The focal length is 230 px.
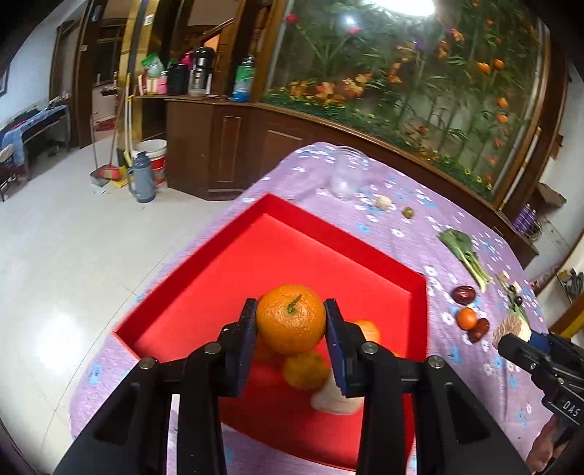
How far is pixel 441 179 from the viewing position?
1122 millimetres

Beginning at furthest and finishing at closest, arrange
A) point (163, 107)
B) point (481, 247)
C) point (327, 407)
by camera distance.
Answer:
point (163, 107)
point (481, 247)
point (327, 407)

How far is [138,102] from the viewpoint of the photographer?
47.22 inches

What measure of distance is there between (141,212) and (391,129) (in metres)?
1.74

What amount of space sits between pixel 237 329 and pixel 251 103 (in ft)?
4.72

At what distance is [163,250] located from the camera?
114.2cm

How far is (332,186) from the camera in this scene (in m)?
0.41

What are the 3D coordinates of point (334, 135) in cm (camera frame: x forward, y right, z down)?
(118.0, 25.4, -64.9)

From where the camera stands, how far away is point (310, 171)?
1.491 ft

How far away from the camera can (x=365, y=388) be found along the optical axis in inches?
2.51

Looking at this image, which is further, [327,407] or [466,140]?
[466,140]

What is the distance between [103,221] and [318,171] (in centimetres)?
152.5

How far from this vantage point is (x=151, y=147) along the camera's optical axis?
1.40 m

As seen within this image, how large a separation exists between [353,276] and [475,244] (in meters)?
0.48

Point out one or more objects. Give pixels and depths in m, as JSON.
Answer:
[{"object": "orange", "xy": [291, 320], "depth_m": 0.096}]

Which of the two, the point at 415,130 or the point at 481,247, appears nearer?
the point at 481,247

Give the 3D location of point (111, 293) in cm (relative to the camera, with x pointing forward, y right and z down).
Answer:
(85.6, -91.9, 24.0)

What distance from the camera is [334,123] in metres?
1.15
